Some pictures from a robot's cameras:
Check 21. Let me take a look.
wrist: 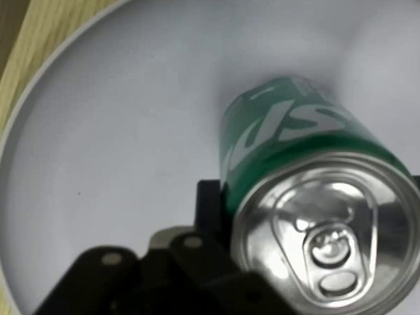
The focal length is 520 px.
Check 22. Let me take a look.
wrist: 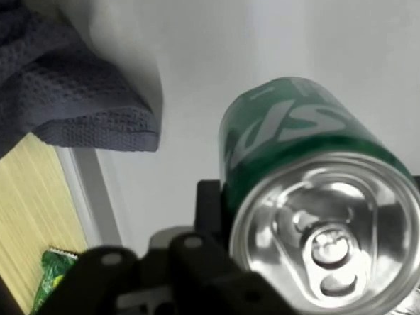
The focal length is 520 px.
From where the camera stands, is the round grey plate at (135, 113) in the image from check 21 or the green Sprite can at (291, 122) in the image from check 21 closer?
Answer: green Sprite can
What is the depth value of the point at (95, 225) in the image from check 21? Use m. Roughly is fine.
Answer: 0.26
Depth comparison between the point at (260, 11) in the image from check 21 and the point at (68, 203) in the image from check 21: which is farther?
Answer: point at (68, 203) in the image from check 21
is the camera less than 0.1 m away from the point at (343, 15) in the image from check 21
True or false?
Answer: false
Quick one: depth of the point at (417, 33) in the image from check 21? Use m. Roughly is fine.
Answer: 0.22
